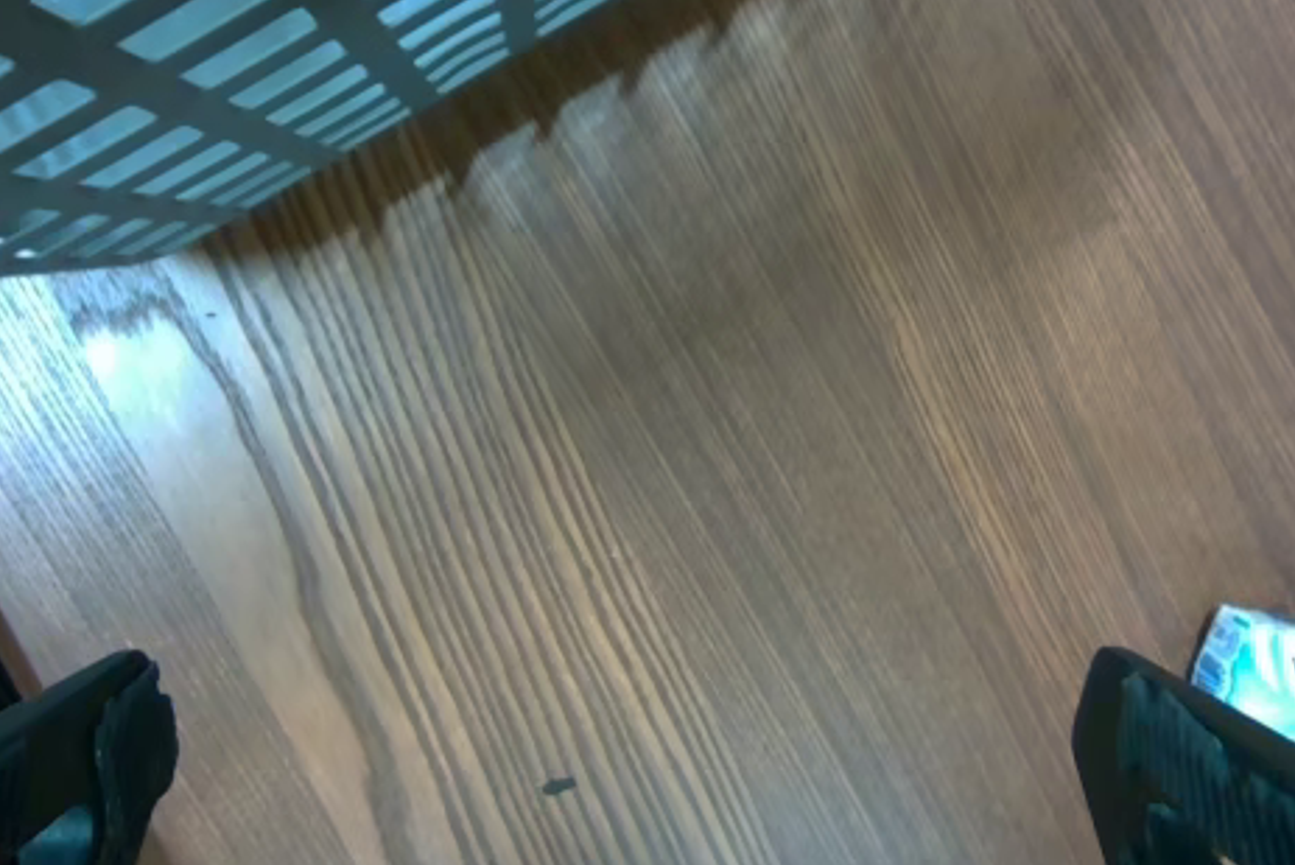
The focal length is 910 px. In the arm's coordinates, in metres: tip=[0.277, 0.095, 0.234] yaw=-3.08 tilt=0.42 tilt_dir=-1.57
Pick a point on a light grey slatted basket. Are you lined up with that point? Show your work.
Light grey slatted basket: at (60, 57)
Where the gripper would land: (605, 449)
Gap right in the image ≈ -0.085 m
Gap up in the image ≈ 0.080 m
Image right, in the arm's axes = (cos(yaw), sin(yaw)) = (cos(-3.08), sin(-3.08)) = (-0.998, -0.062)
Image up, in the arm's axes = (-sin(yaw), cos(yaw)) = (0.062, -0.998)
Move = gap right × image right + gap up × image up = -0.085 × (-0.998, -0.062) + 0.080 × (0.062, -0.998) = (0.090, -0.075) m
New position = tip + move = (0.277, 0.095) + (0.090, -0.075) = (0.367, 0.020) m
Distance to move = √(0.090² + (-0.075)²) = 0.117 m
Lined up (within 0.02 m)? 0.117 ≥ 0.02, so no
